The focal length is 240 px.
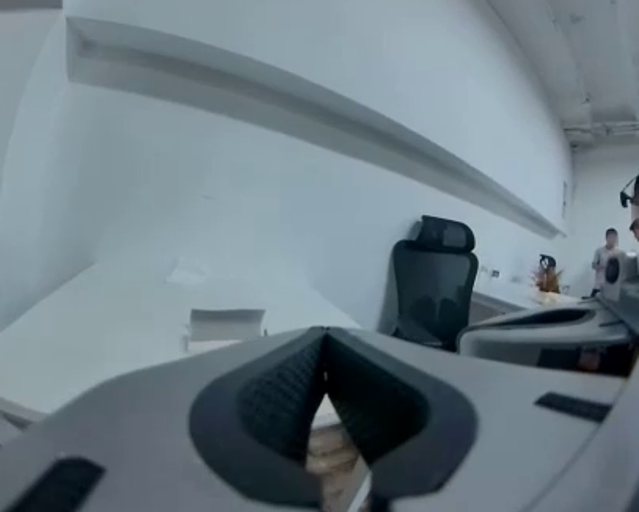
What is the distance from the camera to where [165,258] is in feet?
2.344

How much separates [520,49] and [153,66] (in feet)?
9.878

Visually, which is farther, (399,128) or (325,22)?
(399,128)

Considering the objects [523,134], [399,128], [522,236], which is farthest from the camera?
[522,236]

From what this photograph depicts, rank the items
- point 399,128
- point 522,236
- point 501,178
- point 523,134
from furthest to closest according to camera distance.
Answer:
point 522,236
point 523,134
point 501,178
point 399,128

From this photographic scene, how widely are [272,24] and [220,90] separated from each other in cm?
28.2

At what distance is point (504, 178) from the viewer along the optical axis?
1301 mm

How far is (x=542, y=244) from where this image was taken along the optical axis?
2.367 m

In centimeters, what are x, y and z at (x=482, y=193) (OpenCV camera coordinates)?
(117.2, -40.8, 144.1)

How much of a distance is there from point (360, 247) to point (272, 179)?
0.482 meters

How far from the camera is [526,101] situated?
1.426 m

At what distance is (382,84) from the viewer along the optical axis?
0.740 m

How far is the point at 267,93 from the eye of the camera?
72.0 centimetres

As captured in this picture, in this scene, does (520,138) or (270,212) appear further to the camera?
(520,138)

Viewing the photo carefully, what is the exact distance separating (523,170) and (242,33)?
7.067 ft

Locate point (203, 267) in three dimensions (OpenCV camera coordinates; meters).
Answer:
(-0.394, 0.048, 0.773)

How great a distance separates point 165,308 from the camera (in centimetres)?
53.7

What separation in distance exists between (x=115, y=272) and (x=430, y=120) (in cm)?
135.4

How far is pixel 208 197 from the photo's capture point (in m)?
0.729

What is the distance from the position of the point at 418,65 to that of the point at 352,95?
0.457 m

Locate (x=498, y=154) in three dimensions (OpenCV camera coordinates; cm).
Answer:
(118.3, -62.3, 122.2)

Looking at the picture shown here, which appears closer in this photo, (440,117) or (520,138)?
(440,117)

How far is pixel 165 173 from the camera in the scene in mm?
653
